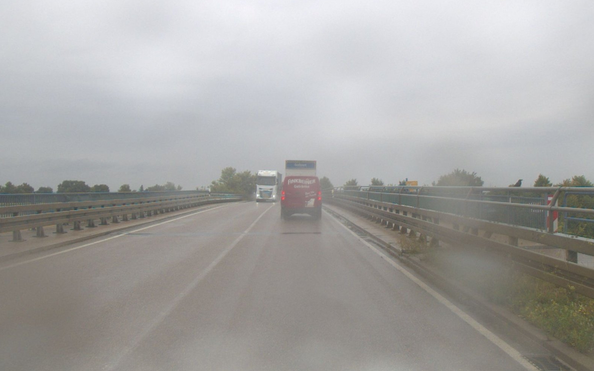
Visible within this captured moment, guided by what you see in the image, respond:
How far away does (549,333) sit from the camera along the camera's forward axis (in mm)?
13221

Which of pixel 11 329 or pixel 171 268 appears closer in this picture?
pixel 11 329

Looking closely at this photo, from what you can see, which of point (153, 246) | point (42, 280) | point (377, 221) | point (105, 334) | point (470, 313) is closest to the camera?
point (105, 334)

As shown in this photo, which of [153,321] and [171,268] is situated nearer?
[153,321]

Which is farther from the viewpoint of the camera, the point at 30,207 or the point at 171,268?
the point at 30,207

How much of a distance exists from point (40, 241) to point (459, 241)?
9.90m

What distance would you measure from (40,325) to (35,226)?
354 inches

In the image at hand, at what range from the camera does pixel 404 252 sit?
530 inches

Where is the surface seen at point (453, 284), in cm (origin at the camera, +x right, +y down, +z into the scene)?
(241, 146, 928)

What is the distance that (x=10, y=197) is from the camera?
16.3 meters

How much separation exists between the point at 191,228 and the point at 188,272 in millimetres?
10769

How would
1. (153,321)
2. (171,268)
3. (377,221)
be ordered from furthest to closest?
(377,221), (171,268), (153,321)

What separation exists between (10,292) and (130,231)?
11023mm

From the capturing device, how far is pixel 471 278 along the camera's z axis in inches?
358

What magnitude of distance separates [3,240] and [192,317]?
892 centimetres

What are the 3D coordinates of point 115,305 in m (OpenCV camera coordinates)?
(-2.27, 1.44, 7.74)

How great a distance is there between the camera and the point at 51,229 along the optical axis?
61.1ft

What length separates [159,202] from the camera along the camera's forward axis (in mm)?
28692

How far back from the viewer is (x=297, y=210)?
86.3 feet

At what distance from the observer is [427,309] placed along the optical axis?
749 centimetres

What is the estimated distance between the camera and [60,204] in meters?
17.3

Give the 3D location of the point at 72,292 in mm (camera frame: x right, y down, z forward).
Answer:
(-3173, 1441, 8755)

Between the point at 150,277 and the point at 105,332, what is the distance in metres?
3.71
